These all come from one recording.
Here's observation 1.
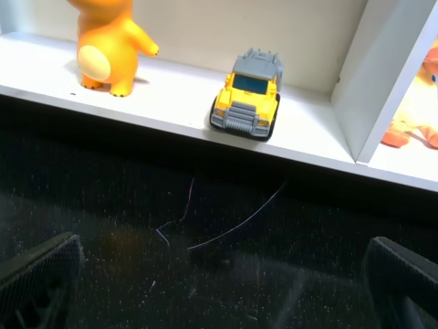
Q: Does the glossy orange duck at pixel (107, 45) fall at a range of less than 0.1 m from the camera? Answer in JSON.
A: {"answer": false}
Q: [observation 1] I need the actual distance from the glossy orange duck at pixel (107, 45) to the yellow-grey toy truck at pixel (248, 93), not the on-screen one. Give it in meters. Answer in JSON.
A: {"answer_m": 0.156}
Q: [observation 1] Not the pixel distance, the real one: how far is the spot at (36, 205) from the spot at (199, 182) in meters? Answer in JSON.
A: {"answer_m": 0.189}
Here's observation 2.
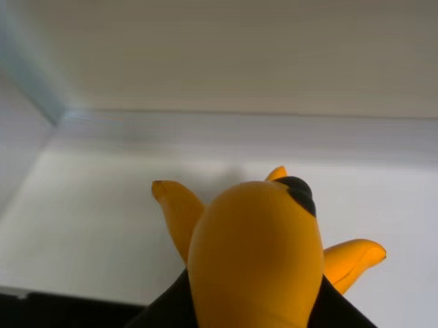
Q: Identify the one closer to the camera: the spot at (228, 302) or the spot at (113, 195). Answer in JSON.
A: {"answer": "spot at (228, 302)"}
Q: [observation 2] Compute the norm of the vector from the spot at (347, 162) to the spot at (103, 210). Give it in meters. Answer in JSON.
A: {"answer_m": 0.220}
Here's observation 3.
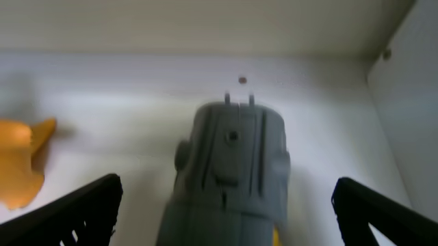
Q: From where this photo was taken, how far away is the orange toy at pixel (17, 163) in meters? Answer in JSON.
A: {"answer_m": 0.136}
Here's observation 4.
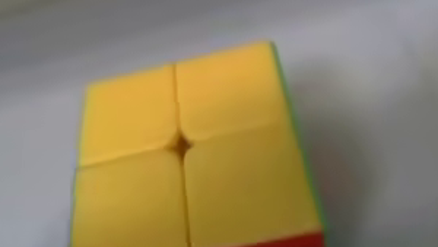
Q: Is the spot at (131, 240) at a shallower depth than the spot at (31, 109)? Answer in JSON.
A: {"answer": true}
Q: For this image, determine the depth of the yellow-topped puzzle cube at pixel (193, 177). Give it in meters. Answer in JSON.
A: {"answer_m": 0.111}
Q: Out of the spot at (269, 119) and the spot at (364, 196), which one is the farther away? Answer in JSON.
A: {"answer": "spot at (364, 196)"}
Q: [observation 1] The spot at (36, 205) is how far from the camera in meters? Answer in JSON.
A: {"answer_m": 0.307}
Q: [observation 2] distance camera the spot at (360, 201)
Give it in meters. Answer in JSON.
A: {"answer_m": 0.235}
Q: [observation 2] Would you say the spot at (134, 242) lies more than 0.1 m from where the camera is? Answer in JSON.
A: {"answer": true}
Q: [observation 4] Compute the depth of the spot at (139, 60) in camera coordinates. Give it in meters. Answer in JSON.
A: {"answer_m": 0.202}
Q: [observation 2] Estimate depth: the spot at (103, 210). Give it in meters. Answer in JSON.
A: {"answer_m": 0.266}
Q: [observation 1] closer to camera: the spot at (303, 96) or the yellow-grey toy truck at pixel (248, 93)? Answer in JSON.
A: {"answer": "yellow-grey toy truck at pixel (248, 93)"}
